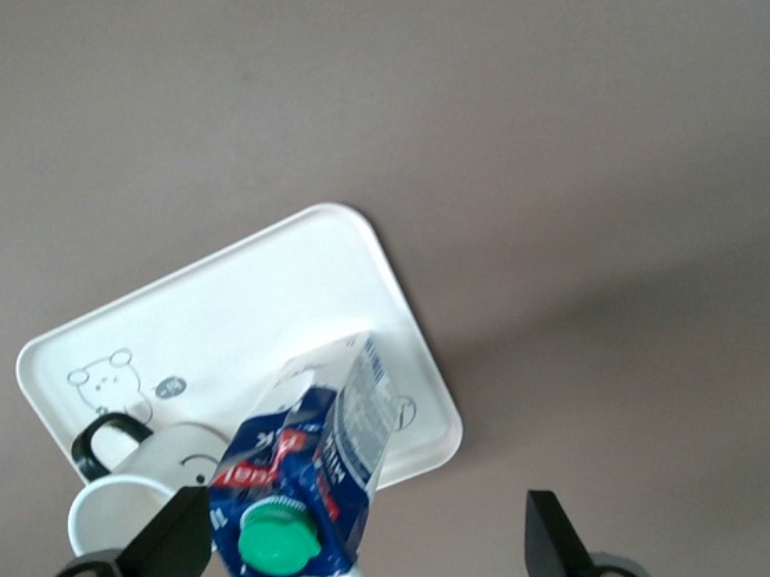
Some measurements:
EE-frame vertical error the cup near (122, 508) (centimeters; positive means down) = 12.1
depth reading for the cup near (122, 508) (centimeters) = 40.7
required lateral move for the cup near (122, 508) = left
left or right the milk near (303, 508) = left
